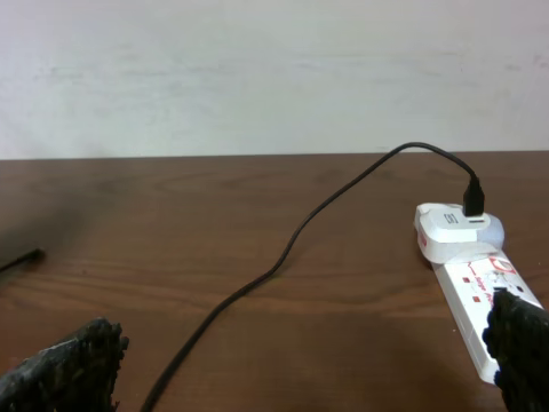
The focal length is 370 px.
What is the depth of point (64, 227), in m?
0.458
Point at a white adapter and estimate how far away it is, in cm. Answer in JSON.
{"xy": [460, 239], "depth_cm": 31.2}
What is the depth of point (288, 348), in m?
0.290
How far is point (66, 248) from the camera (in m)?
0.419
